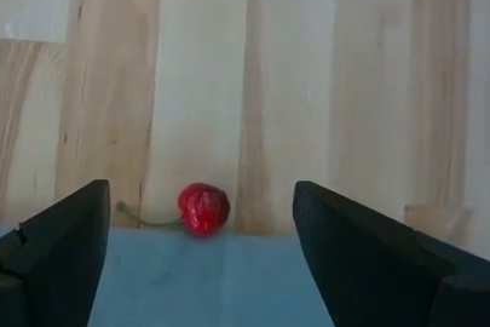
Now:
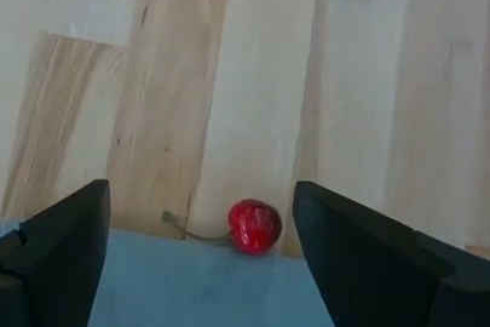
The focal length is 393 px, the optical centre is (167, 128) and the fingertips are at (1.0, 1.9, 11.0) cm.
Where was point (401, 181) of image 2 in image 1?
[340, 151]
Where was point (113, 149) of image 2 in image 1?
[61, 146]
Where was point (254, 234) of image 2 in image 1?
[203, 217]
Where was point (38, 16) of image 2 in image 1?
out of view
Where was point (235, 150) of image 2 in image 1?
[181, 138]
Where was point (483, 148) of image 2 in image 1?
[415, 112]
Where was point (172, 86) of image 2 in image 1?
[114, 79]
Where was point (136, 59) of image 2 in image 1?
[75, 56]
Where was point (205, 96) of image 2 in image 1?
[147, 86]
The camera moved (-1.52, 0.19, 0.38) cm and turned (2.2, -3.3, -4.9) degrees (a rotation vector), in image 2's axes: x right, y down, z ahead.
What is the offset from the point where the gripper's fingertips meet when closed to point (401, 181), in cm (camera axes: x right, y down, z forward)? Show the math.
Same point in image 1: (340, 151)
Lens distortion: small
Without the rotation = (340, 151) rotated by (-2.2, 3.3, 4.9) degrees = (365, 183)
Parallax in x = 365 − 401 = -36 px
Pixels from centre = 365 − 167 = 198 px
Depth = (focal length × move right − pixels from centre × move ahead) ÷ parallax = (393 × (-1.52) − 198 × 0.38) ÷ (-36) = (-597.36 − 75.24) ÷ (-36) = -672.6 ÷ (-36) = 18.7 cm
Right of the camera = (x − centre x) × depth ÷ focal length = (401 − 167) × 18.7 ÷ 393 = 11.1 cm
Down from the camera = (y − centre y) × depth ÷ focal length = (181 − 128) × 18.7 ÷ 393 = 2.5 cm
From the fingertips = (right, down, depth) − fingertips = (11.1, 2.5, 18.7) − (1.0, 1.9, 11.0) = (10.1, 0.6, 7.7) cm
Between the fingers? no
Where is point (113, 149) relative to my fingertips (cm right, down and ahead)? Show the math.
Same point in image 1: (61, 146)
Lens distortion: small
Without the rotation = (61, 146) rotated by (-2.2, 3.3, 4.9) degrees = (83, 153)
Parallax in x = 83 − 113 = -30 px
Pixels from centre = 83 − 167 = -84 px
Depth = (focal length × move right − pixels from centre × move ahead) ÷ parallax = (393 × (-1.52) − (-84) × 0.38) ÷ (-30) = (-597.36 − (-31.92)) ÷ (-30) = -565.44 ÷ (-30) = 18.8 cm
Right of the camera = (x − centre x) × depth ÷ focal length = (113 − 167) × 18.8 ÷ 393 = -2.6 cm
Down from the camera = (y − centre y) × depth ÷ focal length = (149 − 128) × 18.8 ÷ 393 = 1.0 cm
From the fingertips = (right, down, depth) − fingertips = (-2.6, 1.0, 18.8) − (1.0, 1.9, 11.0) = (-3.6, -0.9, 7.8) cm
Between the fingers? no
